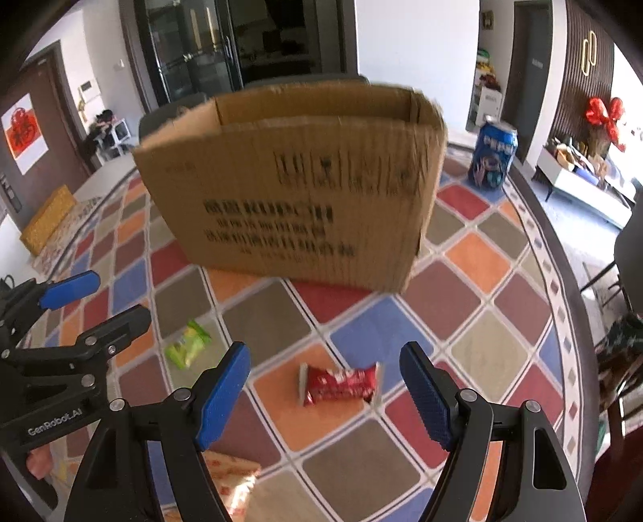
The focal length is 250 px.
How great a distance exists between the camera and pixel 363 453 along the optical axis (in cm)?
14.2

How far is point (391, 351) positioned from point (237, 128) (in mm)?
190

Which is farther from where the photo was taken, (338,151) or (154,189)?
(154,189)

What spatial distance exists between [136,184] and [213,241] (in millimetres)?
453

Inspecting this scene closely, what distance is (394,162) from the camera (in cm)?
11.2

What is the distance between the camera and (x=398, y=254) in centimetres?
16.8

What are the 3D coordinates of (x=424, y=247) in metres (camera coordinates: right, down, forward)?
(0.105, -0.030, 0.246)

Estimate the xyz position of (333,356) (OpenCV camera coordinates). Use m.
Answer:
(0.007, 0.063, 0.189)

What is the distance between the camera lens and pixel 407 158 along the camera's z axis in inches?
4.26

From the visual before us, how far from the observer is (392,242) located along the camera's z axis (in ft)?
0.523

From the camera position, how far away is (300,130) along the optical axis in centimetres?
10.9

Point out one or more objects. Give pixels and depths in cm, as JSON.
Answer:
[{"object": "red foil snack packet", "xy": [339, 383], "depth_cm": 15.8}, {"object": "blue snack canister", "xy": [492, 155], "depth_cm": 25.6}, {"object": "pale orange-patterned wrapper", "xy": [233, 478], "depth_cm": 12.1}]

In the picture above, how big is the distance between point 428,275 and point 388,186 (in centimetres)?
12.9

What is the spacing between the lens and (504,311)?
19.4 cm

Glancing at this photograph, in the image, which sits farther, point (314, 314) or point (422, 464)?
point (314, 314)

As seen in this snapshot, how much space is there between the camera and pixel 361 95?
193mm

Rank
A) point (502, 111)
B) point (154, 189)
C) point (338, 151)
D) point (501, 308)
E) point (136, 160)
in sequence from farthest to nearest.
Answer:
1. point (502, 111)
2. point (501, 308)
3. point (154, 189)
4. point (136, 160)
5. point (338, 151)

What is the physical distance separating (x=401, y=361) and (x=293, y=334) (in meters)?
0.111
